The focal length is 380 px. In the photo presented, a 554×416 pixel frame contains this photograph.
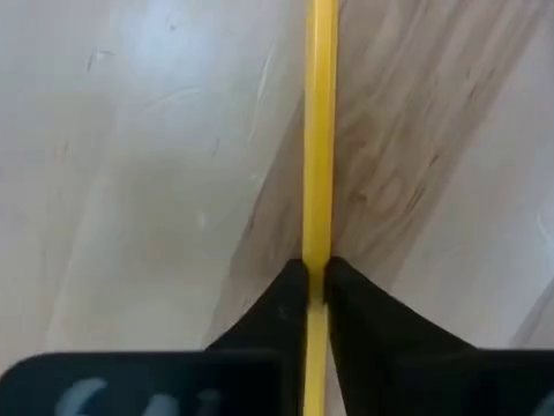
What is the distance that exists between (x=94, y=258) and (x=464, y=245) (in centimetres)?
10.1

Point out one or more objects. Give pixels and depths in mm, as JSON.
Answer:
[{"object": "yellow pencil", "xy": [319, 127], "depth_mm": 90}]

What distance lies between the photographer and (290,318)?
7.0cm

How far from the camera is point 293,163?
0.094 metres

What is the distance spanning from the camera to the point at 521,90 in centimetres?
8.7

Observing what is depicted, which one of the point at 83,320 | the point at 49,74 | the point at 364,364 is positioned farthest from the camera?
the point at 83,320

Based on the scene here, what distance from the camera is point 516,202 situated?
94mm

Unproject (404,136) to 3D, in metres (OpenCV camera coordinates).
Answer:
(0.031, -0.017, 0.091)

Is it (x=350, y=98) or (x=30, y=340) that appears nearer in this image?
(x=350, y=98)

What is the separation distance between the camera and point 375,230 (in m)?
0.098

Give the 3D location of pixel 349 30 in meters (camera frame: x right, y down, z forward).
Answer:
(0.016, -0.040, 0.084)

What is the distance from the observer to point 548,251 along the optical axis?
0.098 m

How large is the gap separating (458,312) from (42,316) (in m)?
0.121

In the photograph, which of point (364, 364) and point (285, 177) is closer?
point (364, 364)

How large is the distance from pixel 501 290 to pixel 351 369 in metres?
0.054

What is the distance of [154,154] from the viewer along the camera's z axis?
0.094 meters

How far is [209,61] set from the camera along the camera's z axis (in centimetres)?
8.7

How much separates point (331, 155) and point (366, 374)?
0.165ft
